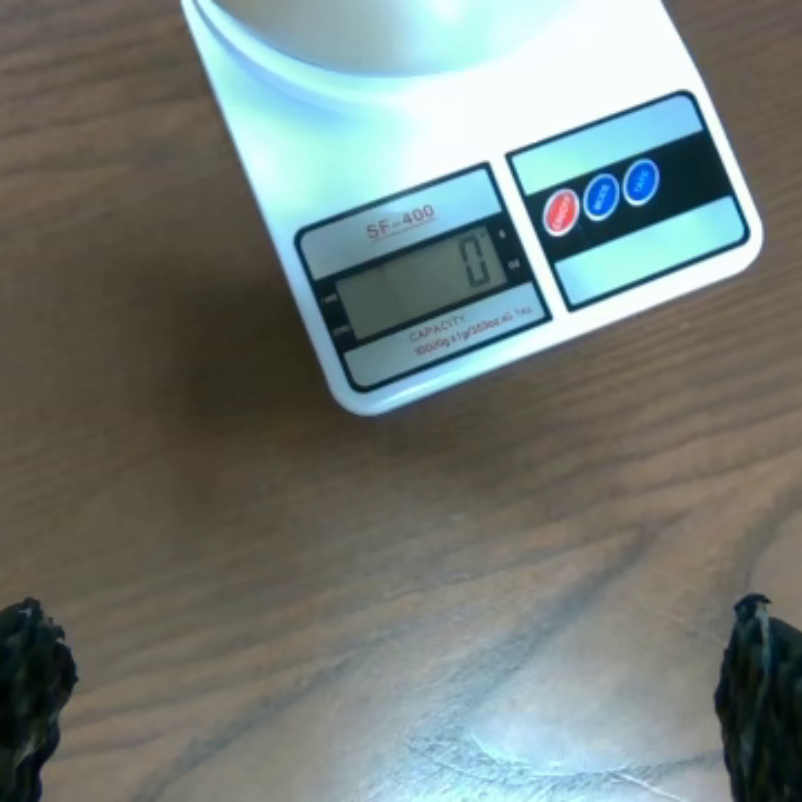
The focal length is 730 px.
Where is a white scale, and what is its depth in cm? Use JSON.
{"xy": [506, 199], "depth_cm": 23.1}
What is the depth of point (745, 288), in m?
0.248
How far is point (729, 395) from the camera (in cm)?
24.1
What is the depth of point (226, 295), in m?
0.244
